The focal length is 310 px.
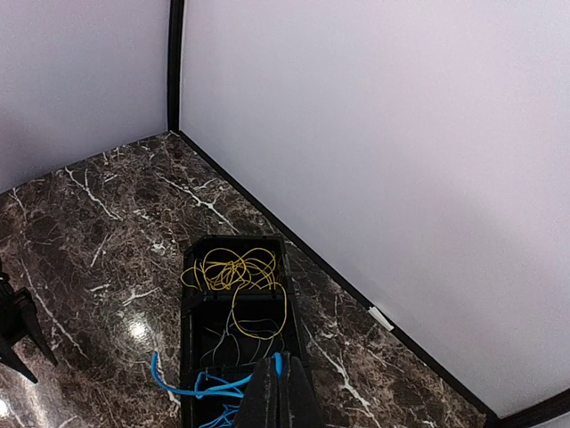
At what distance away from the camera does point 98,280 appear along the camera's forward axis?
491 mm

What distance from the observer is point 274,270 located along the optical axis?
553 mm

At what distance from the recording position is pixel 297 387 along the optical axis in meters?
0.067

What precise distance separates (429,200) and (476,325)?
0.236m

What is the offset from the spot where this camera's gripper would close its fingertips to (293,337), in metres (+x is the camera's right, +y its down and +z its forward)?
(0.025, 0.130, 0.337)

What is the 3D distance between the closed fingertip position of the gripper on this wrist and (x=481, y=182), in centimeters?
39.1

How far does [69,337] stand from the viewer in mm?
400

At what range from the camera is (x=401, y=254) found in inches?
19.55

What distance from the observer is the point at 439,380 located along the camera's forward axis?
0.460 meters

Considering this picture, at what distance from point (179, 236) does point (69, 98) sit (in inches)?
19.34

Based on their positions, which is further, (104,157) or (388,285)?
(104,157)

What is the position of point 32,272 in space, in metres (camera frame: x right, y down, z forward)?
(-0.479, 0.113, 0.460)

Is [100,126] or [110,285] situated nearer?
[110,285]

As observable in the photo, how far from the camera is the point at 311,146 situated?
21.99 inches

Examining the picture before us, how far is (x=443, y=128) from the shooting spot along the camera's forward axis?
0.365 meters

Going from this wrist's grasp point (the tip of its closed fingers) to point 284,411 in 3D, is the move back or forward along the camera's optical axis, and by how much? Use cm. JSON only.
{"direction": "back", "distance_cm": 3.4}

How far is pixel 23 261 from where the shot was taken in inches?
18.46

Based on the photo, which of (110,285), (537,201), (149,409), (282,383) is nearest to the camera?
(282,383)

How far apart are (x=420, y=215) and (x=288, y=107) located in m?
0.313

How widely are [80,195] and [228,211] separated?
0.368 m

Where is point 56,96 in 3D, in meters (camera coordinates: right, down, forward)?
(-0.565, -0.303, 0.603)

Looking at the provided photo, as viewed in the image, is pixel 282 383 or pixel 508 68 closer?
pixel 282 383

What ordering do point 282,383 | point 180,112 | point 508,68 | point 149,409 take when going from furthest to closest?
point 180,112 > point 149,409 > point 508,68 > point 282,383

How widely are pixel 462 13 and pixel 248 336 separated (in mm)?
567

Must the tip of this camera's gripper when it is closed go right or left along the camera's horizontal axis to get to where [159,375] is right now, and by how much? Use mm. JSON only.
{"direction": "left", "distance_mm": 179}

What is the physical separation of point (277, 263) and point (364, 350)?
0.742 ft

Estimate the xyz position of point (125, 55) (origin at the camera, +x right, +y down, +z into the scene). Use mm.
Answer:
(-409, -429, 679)
